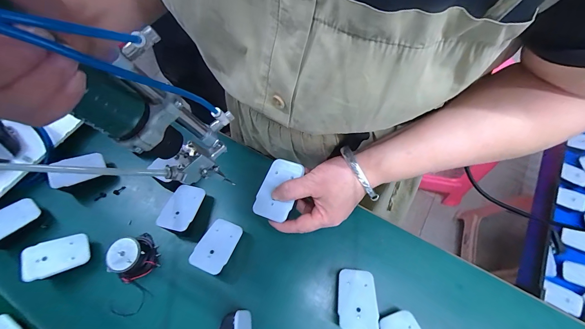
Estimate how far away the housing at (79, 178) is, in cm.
42.4
